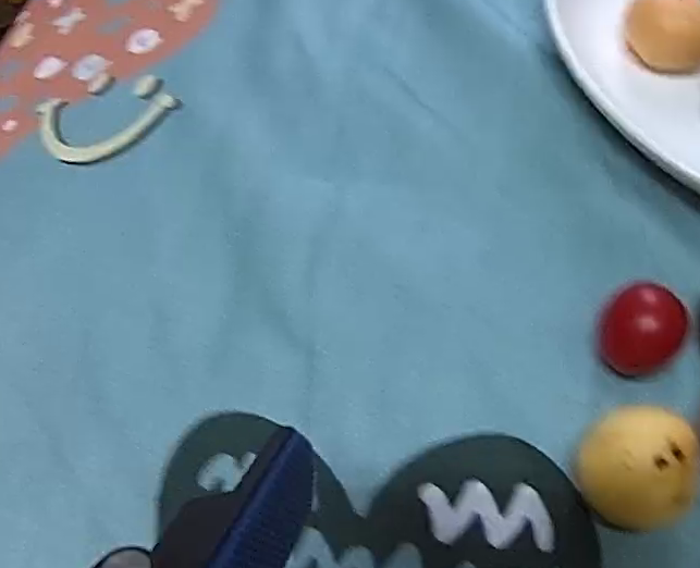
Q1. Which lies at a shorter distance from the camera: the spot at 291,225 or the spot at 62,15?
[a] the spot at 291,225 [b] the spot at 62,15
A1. [a] the spot at 291,225

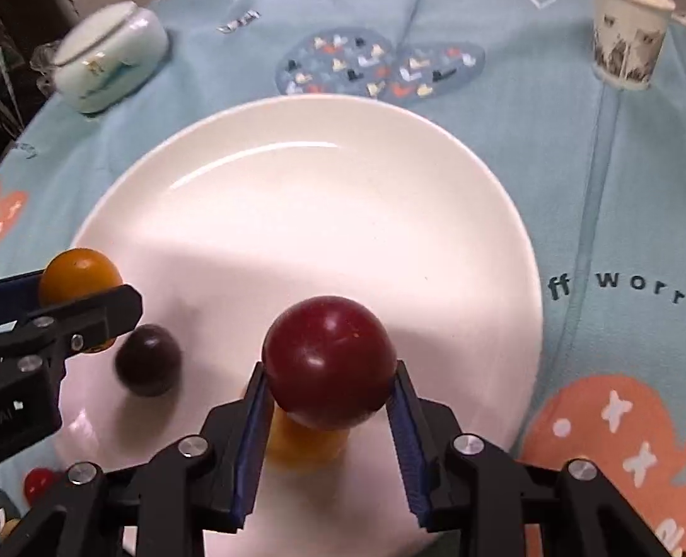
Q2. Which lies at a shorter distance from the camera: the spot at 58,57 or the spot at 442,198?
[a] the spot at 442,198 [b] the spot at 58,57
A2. [a] the spot at 442,198

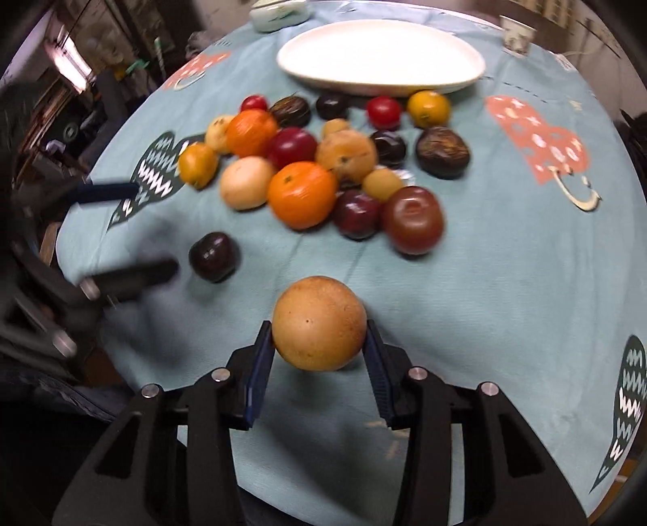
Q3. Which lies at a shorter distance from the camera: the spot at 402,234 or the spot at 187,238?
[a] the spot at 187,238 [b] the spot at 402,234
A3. [b] the spot at 402,234

